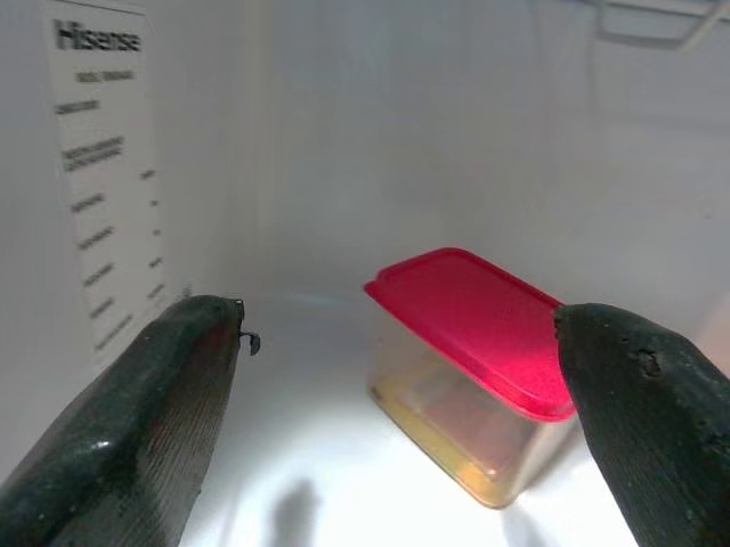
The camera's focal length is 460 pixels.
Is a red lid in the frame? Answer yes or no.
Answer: yes
